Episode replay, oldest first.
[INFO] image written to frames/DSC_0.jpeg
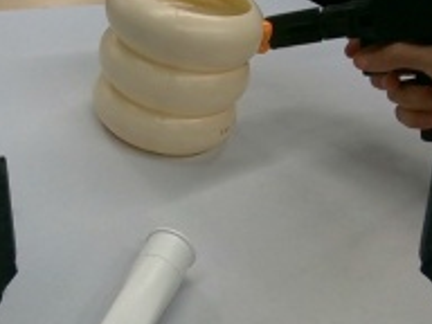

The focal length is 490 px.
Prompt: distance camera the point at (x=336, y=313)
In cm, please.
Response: approximately 26.6 cm

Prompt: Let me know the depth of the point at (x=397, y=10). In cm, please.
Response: approximately 30.4 cm

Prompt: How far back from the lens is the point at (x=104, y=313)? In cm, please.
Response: approximately 22.5 cm

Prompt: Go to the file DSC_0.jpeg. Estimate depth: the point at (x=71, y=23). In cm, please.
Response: approximately 45.7 cm

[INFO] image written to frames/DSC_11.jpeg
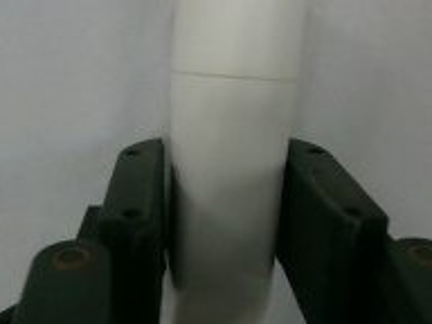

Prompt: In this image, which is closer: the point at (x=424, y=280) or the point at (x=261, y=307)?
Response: the point at (x=424, y=280)

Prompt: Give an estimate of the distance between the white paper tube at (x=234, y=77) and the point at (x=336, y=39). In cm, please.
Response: approximately 4.4 cm

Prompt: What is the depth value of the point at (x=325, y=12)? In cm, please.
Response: approximately 11.2 cm

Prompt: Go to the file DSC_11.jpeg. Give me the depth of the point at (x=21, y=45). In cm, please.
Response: approximately 10.7 cm

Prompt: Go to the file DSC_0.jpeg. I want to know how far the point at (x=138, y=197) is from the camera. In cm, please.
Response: approximately 29.4 cm

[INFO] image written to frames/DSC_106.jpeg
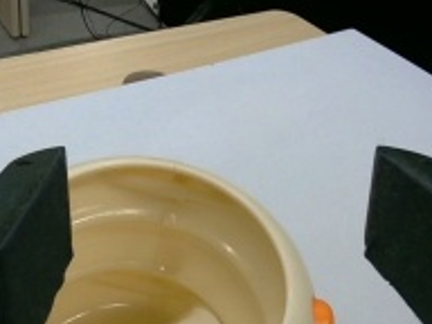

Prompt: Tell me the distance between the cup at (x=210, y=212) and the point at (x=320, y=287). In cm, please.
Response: approximately 12.6 cm

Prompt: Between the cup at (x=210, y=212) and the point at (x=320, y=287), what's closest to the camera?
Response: the cup at (x=210, y=212)

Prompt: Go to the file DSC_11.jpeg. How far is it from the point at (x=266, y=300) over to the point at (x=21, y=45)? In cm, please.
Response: approximately 7.6 cm

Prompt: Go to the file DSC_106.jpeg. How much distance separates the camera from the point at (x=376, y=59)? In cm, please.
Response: approximately 50.1 cm

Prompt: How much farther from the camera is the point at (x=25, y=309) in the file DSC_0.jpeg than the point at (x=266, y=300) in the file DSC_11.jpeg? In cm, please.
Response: 12.2 cm

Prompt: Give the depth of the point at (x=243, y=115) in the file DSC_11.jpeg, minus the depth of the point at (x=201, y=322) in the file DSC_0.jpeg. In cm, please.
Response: -15.6 cm

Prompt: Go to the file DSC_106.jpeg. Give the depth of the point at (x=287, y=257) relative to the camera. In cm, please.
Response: approximately 14.7 cm

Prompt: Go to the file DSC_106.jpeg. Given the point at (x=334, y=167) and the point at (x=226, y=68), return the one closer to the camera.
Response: the point at (x=334, y=167)

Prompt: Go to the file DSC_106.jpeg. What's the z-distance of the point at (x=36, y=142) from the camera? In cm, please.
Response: approximately 30.7 cm

